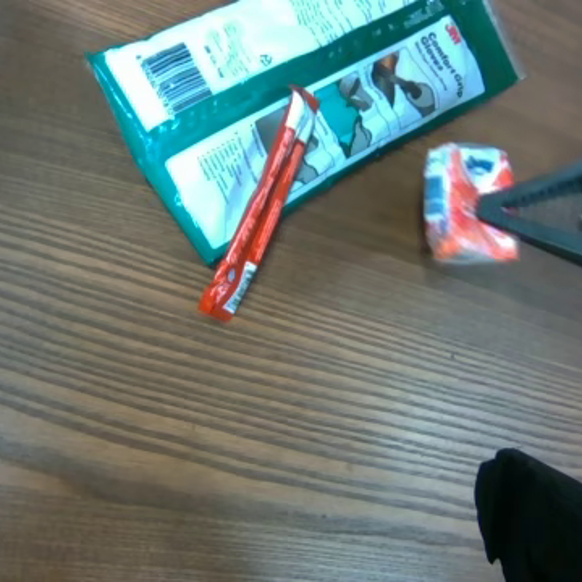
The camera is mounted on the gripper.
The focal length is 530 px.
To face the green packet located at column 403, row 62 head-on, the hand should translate 11 cm to the right and 6 cm up.
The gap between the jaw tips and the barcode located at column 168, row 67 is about 28 cm.
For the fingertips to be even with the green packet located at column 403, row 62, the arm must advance 32 cm.
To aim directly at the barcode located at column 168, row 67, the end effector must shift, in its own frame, up.
